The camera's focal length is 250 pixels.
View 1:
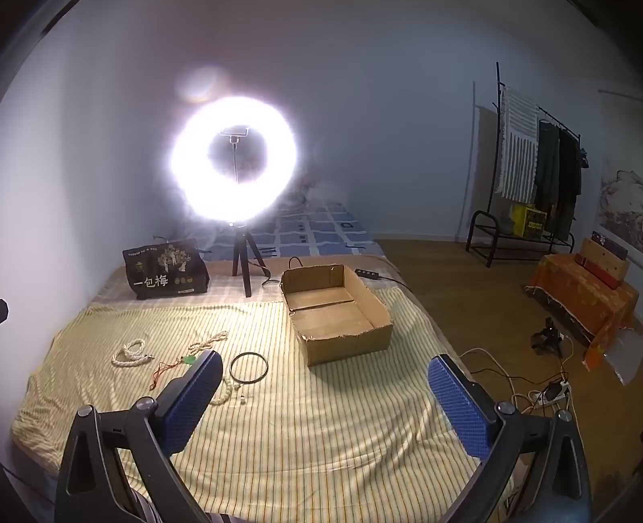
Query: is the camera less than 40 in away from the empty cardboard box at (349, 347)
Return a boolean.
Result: True
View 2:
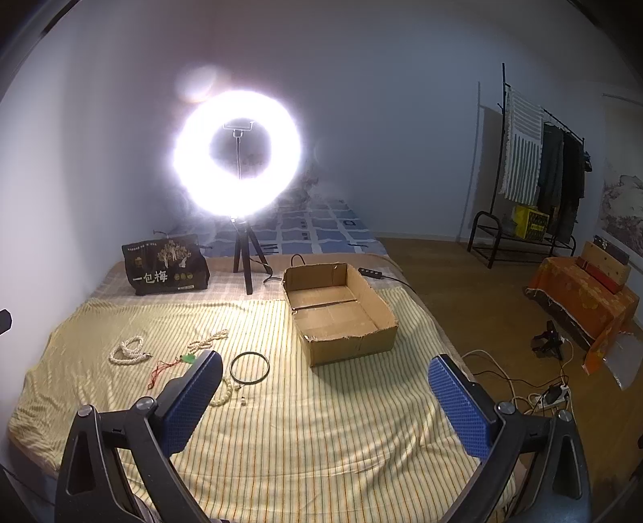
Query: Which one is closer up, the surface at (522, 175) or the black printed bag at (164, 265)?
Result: black printed bag at (164, 265)
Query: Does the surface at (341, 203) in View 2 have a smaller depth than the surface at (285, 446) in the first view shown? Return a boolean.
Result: False
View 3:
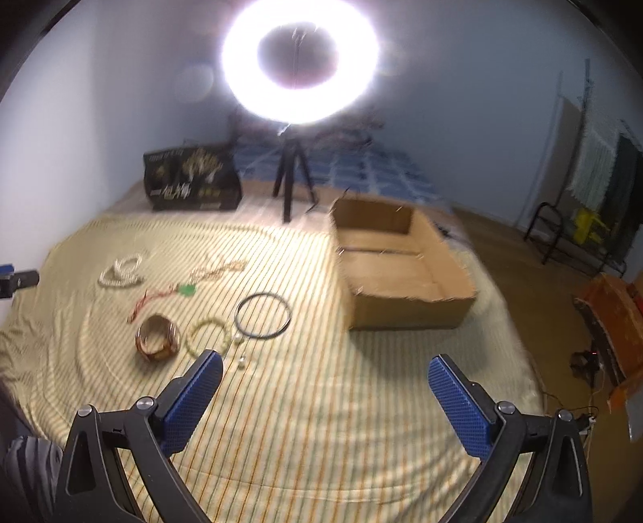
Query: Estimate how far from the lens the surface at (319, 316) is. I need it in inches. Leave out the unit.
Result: 11.9
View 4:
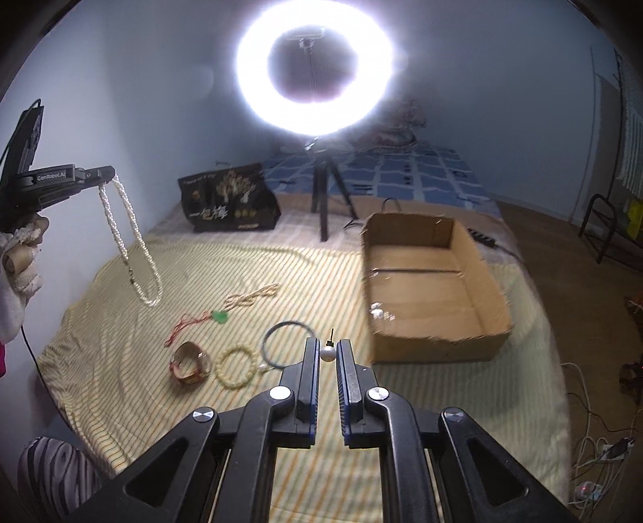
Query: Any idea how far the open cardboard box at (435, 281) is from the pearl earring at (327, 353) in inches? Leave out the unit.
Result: 11.4
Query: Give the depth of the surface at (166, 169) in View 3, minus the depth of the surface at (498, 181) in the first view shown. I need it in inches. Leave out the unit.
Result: -42.3
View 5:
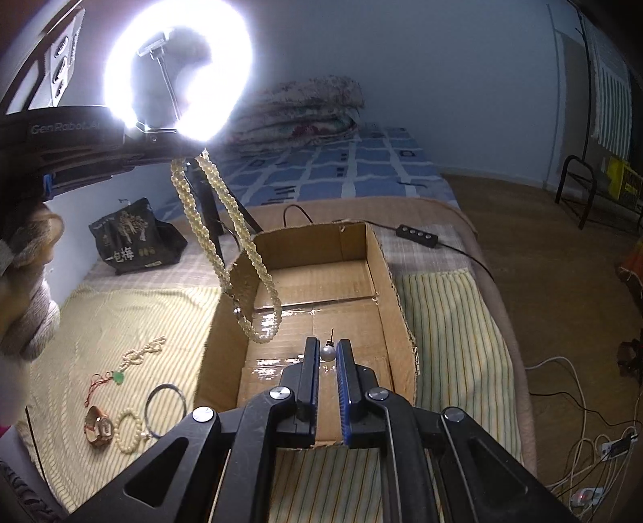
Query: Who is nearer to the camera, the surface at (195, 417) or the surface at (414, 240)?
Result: surface at (195, 417)
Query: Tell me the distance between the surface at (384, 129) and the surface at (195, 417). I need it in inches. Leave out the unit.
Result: 57.0
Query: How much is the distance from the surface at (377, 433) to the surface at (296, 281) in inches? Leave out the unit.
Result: 11.1
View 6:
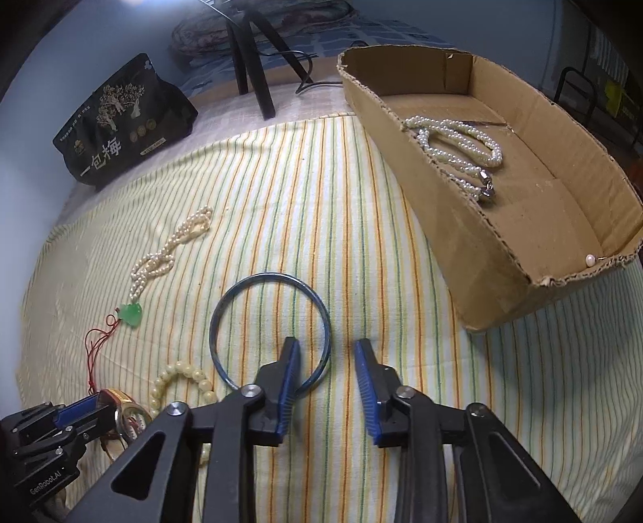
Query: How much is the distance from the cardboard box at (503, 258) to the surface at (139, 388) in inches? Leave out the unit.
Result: 8.2
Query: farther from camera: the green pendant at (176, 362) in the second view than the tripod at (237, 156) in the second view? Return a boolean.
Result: False
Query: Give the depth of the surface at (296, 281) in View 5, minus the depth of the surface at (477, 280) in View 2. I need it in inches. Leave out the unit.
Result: -42.5
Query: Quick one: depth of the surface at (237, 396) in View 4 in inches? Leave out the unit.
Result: 9.6
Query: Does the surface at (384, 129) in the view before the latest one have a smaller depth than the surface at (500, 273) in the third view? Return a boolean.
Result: False
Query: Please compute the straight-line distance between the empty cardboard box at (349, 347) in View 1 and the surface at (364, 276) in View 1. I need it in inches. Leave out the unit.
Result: 13.0
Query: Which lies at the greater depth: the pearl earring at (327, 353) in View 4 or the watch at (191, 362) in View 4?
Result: watch
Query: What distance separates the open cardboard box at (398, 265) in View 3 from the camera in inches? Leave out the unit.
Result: 15.6
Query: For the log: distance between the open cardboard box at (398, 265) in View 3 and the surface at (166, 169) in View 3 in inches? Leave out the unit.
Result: 20.8
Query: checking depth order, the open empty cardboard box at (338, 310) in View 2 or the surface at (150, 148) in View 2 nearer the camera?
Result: open empty cardboard box at (338, 310) in View 2
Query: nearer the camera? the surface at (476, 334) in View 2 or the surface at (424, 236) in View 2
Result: surface at (476, 334) in View 2
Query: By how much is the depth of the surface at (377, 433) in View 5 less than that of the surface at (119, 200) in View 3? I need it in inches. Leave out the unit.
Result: 19.0
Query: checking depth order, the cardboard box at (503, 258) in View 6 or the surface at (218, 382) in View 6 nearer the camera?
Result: cardboard box at (503, 258) in View 6
